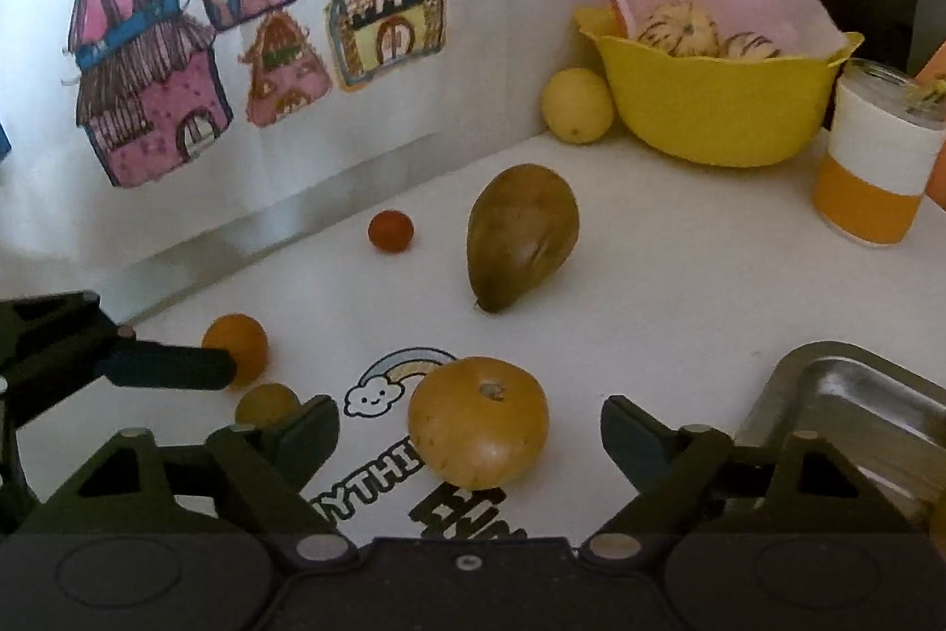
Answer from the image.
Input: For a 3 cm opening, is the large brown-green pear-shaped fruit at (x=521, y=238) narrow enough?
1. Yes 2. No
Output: 2. No
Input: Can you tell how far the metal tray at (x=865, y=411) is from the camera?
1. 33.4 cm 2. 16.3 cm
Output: 2. 16.3 cm
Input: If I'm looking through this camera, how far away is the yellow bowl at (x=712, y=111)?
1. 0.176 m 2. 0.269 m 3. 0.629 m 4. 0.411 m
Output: 2. 0.269 m
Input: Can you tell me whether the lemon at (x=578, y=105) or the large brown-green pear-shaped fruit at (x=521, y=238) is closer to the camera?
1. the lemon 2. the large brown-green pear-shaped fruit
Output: 2. the large brown-green pear-shaped fruit
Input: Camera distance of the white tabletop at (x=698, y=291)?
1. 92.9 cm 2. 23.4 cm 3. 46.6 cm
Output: 2. 23.4 cm
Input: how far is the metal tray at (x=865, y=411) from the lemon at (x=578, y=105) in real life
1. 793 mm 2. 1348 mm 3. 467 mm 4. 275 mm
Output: 4. 275 mm
